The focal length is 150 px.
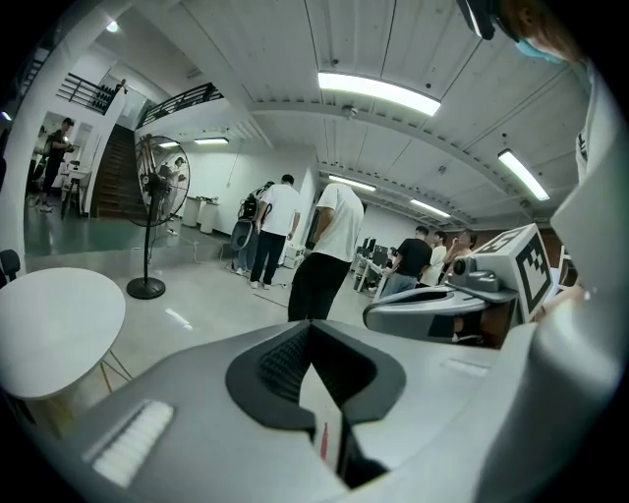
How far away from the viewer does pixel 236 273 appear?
89.26 inches

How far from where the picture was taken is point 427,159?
2065mm

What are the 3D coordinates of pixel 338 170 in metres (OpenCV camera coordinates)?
(0.747, -2.115, 3.703)

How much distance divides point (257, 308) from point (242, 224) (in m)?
1.290

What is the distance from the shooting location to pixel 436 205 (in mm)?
3424

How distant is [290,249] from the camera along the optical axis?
11.538 ft

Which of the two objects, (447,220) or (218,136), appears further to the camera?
(447,220)

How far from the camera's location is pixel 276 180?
3.158 m

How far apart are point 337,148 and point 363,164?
772mm

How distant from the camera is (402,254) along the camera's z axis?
182.8cm

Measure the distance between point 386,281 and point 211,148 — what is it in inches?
212.20

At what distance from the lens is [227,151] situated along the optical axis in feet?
10.697

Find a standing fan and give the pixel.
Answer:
[158,188]

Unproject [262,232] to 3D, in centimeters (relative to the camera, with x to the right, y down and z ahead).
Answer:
(-70.1, -23.1, 208.6)

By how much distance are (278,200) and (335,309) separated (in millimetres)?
1808

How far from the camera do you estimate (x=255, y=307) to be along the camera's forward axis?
1.576 m

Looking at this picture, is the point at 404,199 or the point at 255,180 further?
the point at 404,199

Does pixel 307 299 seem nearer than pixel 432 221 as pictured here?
Yes
